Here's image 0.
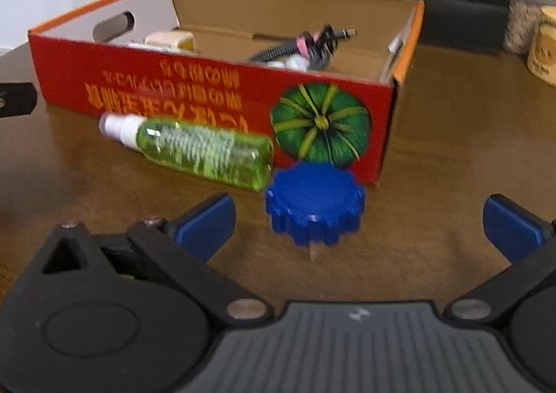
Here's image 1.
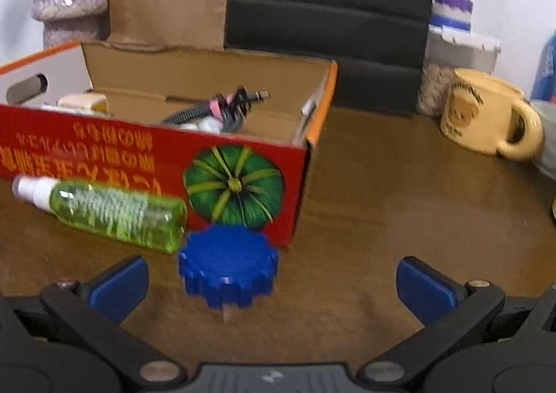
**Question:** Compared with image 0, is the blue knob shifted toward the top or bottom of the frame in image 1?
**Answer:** bottom

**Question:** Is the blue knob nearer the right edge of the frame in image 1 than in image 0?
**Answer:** no

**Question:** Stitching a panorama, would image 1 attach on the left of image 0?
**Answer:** no

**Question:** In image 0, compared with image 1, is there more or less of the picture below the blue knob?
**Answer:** more

